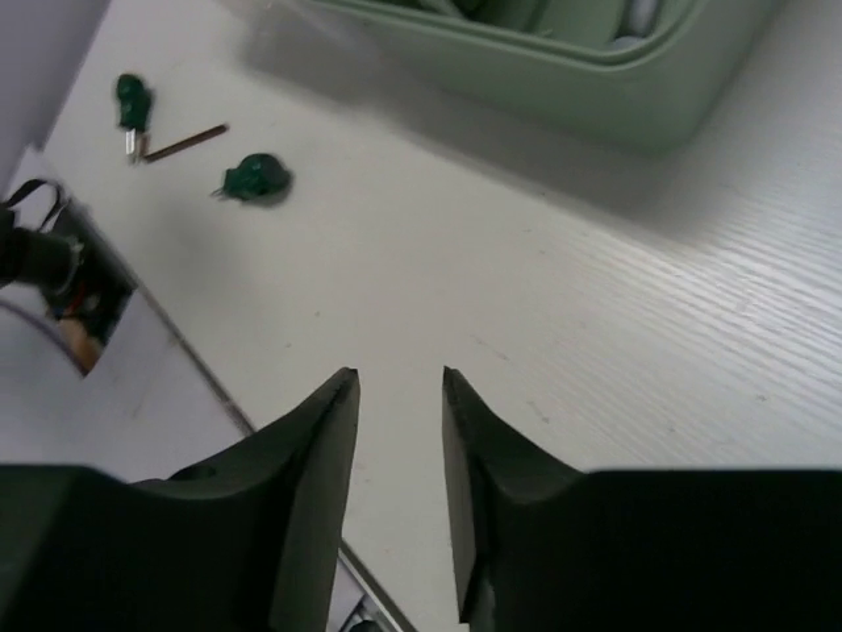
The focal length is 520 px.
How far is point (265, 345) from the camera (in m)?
0.400
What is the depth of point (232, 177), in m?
0.417
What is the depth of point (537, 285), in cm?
28.9
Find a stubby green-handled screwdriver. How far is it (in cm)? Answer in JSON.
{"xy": [133, 92], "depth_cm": 54.9}
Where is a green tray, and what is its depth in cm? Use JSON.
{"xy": [645, 98], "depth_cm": 20.1}
